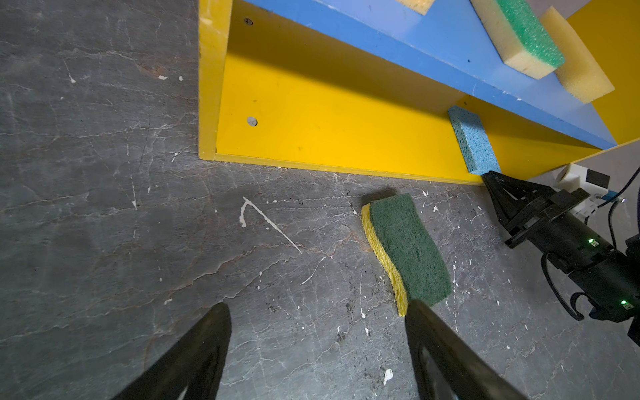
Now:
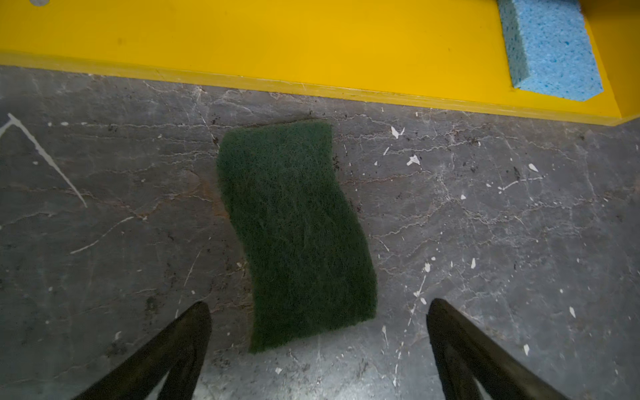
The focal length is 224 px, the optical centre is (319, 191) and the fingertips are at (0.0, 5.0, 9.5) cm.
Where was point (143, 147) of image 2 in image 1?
[319, 213]
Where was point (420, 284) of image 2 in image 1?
[454, 276]
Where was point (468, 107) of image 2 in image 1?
[451, 180]
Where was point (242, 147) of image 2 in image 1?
[381, 211]
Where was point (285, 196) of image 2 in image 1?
[406, 235]
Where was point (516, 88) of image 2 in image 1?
[470, 173]
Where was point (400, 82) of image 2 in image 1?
[424, 168]
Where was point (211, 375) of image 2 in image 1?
[385, 342]
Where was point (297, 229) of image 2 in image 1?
[415, 252]
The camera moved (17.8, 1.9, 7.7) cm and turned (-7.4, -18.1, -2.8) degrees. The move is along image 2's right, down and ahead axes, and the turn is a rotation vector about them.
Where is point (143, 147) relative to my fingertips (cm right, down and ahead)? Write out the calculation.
Match in image 1: (319, 213)
Lens distortion: small
With the camera's turn undone = (319, 213) rotated by (7.4, 18.1, 2.8) degrees = (392, 186)
Shift in x = 392 - 143 = 249 px
Pixels from centre = 392 - 319 = 73 px
Depth = (focal length * move right - pixels from centre * move ahead) / shift = (224 * 17.8 - 73 * 7.7) / 249 = (3987.2 - 562.1) / 249 = 3425.1 / 249 = 13.8 cm
Right of the camera ≈ -10.8 cm
Down from the camera ≈ -2.5 cm
From the fingertips = (right, down, depth) - fingertips = (-10.8, -2.5, 13.8) - (0.0, 5.0, 9.5) = (-10.8, -7.5, 4.3) cm
Is that point where the fingertips would close? no
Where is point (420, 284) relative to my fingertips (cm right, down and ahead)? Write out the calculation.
Match in image 1: (454, 276)
Lens distortion: small
With the camera's turn undone = (454, 276) rotated by (7.4, 18.1, 2.8) degrees = (561, 274)
Shift in x = 561 - 420 = 141 px
Pixels from centre = 561 - 319 = 242 px
Depth = (focal length * move right - pixels from centre * move ahead) / shift = (224 * 17.8 - 242 * 7.7) / 141 = (3987.2 - 1863.4) / 141 = 2123.8 / 141 = 15.1 cm
Right of the camera ≈ 6.8 cm
Down from the camera ≈ 5.8 cm
From the fingertips = (right, down, depth) - fingertips = (6.8, 5.8, 15.1) - (0.0, 5.0, 9.5) = (6.8, 0.8, 5.6) cm
Is that point where the fingertips would close? no
